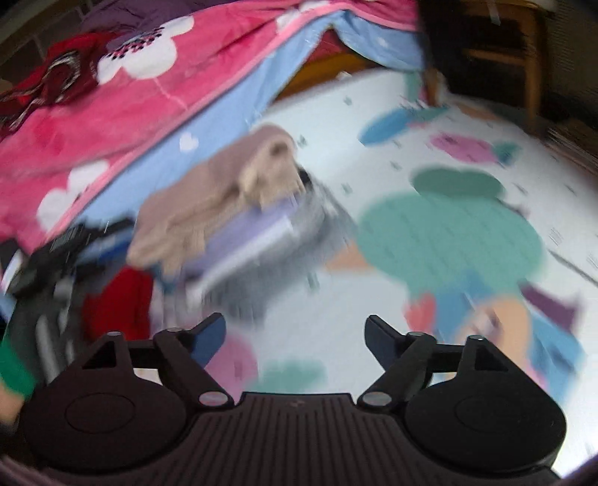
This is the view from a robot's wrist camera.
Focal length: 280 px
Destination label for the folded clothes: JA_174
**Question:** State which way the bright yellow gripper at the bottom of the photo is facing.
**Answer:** The gripper is black, not yellow

**Question:** From where the camera sits, does the folded beige garment located at (x=221, y=187) lie nearer than point (x=182, y=286)?
**Answer:** yep

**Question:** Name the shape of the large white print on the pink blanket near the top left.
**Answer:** A flower

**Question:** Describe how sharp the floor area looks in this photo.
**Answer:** Soft and blurry

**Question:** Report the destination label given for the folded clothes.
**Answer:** JA_174

**Question:** Is the patterned play mat located at (x=449, y=232) or is the red cloth located at (x=120, y=299) the farther one from the camera? Tell me briefly.
**Answer:** I'd go with the patterned play mat.

